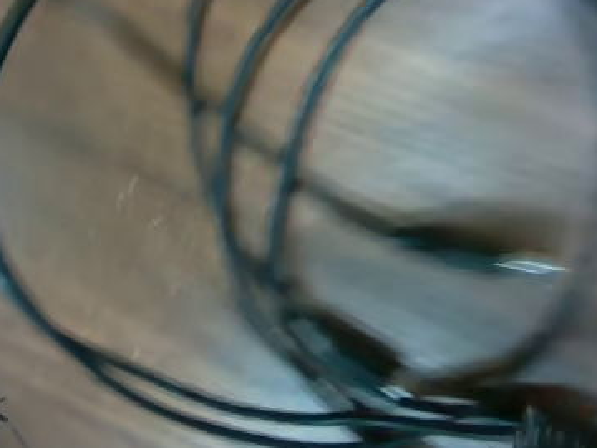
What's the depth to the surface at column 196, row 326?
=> 22.8 centimetres from the camera.
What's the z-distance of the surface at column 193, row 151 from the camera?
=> Around 21.3 centimetres.
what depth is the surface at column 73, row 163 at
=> Estimated at 23.7 centimetres.
